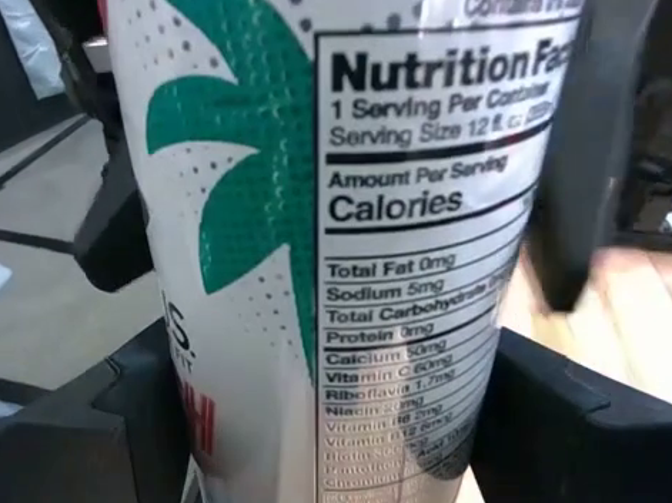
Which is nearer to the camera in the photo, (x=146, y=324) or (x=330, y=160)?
(x=330, y=160)

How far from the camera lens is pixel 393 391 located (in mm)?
62

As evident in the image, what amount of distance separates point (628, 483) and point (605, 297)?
1.588 ft

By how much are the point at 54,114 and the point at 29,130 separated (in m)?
0.186

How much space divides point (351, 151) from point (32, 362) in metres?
1.533

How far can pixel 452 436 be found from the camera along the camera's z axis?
0.073 m

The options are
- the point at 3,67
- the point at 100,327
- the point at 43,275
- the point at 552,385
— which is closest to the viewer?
the point at 552,385

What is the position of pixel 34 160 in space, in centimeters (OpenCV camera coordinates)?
(-147.5, -44.8, 211.1)

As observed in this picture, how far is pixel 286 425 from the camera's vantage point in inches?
2.48

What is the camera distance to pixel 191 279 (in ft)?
0.188

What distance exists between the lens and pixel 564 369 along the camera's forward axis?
2.97 inches

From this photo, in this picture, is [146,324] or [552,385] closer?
[552,385]

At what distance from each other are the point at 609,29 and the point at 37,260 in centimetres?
188.8

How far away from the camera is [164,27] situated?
0.146 ft

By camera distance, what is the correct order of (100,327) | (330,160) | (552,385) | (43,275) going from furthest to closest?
(43,275)
(100,327)
(552,385)
(330,160)

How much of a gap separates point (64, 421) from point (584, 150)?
0.079 meters

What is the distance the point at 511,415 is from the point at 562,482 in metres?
0.012

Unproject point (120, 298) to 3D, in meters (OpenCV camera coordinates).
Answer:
(-0.719, 0.157, 1.477)

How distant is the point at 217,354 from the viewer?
6.1 centimetres

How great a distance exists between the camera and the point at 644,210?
0.524 m

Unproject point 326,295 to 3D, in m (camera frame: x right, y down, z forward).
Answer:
(-0.001, 0.005, 0.054)

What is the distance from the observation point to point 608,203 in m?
0.066

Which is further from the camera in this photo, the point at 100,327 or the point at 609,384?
the point at 100,327
